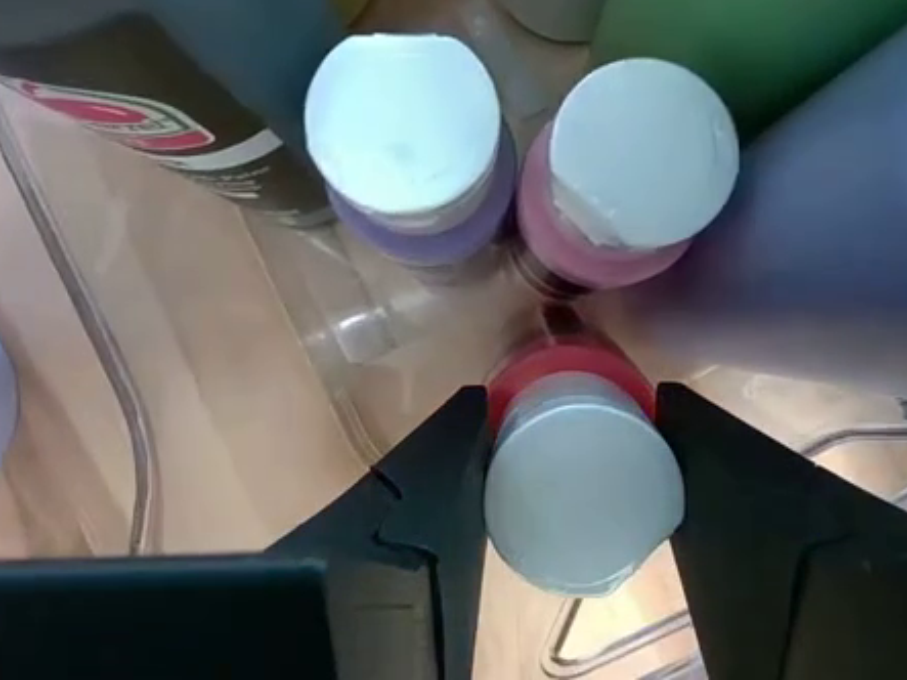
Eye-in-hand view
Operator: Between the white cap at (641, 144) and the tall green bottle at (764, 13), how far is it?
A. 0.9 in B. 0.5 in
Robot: A
